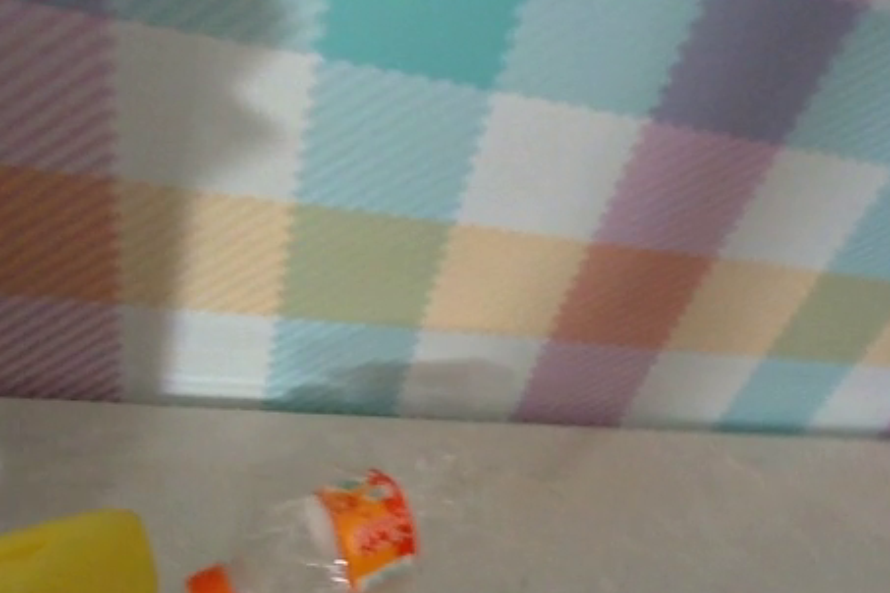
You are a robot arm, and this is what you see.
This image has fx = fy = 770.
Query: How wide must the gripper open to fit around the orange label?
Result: 4.0 centimeters
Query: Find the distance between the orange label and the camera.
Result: 41.1 centimeters
